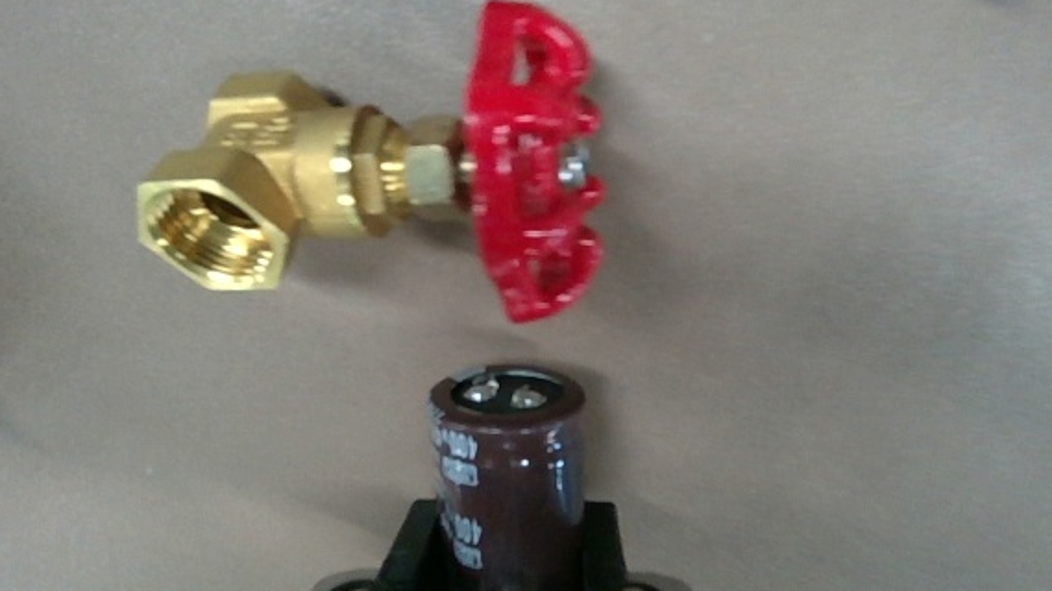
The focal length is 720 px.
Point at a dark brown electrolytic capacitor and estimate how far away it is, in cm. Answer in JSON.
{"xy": [501, 457], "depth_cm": 12.8}
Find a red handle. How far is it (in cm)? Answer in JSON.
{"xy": [501, 165], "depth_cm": 9.8}
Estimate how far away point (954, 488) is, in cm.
16.0
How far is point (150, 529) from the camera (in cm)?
17.5
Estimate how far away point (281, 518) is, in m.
0.172
